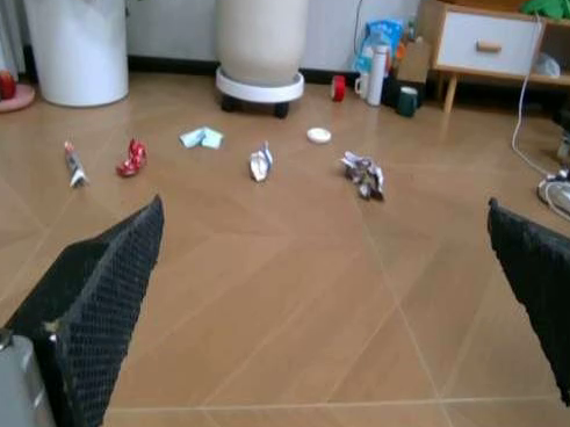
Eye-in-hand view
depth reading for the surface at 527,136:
1.8 meters
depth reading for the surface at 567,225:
1.1 meters
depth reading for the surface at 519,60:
1.8 meters
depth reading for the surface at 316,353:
0.7 meters
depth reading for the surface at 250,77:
1.5 meters
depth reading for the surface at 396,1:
2.0 meters
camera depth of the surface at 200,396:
0.6 meters
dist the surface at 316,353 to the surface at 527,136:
1.6 meters
